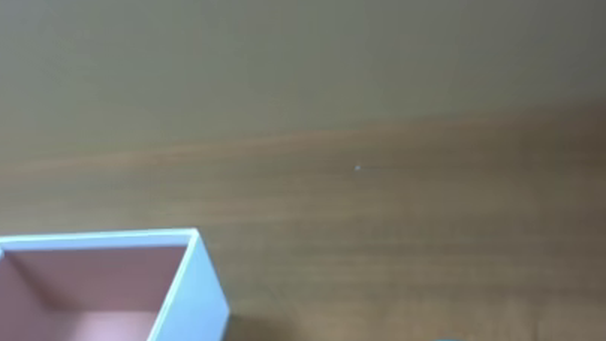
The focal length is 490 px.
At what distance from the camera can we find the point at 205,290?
1.121 ft

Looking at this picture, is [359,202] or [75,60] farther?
[75,60]

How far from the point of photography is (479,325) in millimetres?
347

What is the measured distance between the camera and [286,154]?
1.959ft

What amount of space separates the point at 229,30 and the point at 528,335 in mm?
439

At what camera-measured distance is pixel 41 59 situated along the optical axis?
625 mm

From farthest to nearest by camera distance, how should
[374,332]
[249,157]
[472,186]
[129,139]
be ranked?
[129,139] > [249,157] > [472,186] > [374,332]

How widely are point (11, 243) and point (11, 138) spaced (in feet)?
1.311

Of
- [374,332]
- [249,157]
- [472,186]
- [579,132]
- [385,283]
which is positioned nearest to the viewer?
[374,332]

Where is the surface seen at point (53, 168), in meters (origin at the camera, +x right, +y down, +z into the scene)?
(-0.367, -0.004, 0.686)

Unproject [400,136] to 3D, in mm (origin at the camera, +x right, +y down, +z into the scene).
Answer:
(113, -38, 585)

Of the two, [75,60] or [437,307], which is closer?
[437,307]

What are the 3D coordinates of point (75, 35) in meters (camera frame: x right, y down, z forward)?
(-0.287, -0.171, 0.602)

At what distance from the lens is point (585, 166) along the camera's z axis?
47.8 cm

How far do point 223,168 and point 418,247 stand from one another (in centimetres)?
27.1

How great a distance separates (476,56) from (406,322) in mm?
333

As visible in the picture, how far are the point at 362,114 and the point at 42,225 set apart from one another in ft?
1.359

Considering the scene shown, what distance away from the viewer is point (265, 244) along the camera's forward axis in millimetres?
459

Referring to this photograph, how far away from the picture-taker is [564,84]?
56.7 cm

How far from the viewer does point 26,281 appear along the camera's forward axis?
0.396m

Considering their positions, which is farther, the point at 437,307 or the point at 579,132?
the point at 579,132

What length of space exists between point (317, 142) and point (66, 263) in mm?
332

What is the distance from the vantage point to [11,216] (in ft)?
1.941
